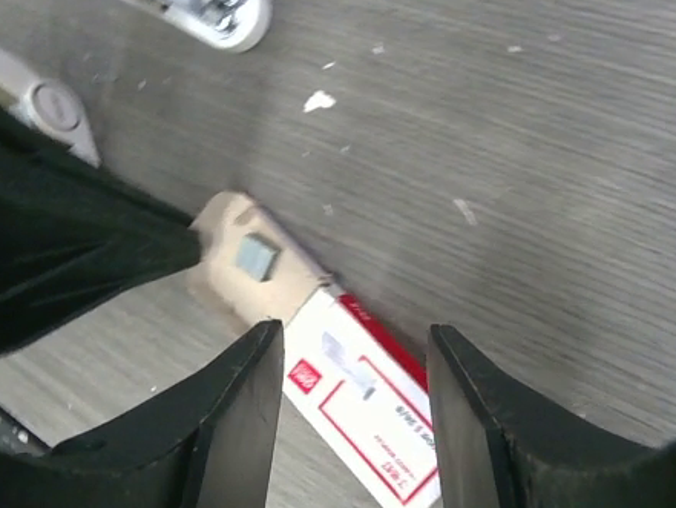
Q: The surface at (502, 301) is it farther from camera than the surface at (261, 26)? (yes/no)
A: no
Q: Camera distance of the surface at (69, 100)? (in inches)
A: about 10.1 in
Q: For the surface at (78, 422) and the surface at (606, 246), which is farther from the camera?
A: the surface at (78, 422)
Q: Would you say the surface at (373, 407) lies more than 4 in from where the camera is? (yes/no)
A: yes
